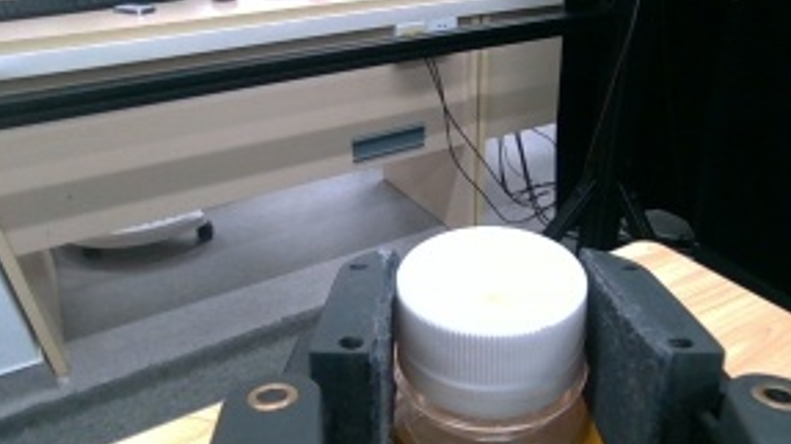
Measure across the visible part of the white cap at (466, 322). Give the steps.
Real size ≈ 2.5 cm
Endpoints: (398, 322), (582, 322)
Size in pixels = 582 - 398 = 184 px
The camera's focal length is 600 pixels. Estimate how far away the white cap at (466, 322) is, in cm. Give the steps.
Distance = focal length · real size / size in pixels = 600 · 2.5 / 184 = 8.2 cm
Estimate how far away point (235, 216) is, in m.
2.029
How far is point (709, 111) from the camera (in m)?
1.509
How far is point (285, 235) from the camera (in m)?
1.917
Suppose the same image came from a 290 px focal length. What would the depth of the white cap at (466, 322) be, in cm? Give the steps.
Distance = focal length · real size / size in pixels = 290 · 2.5 / 184 = 3.9 cm
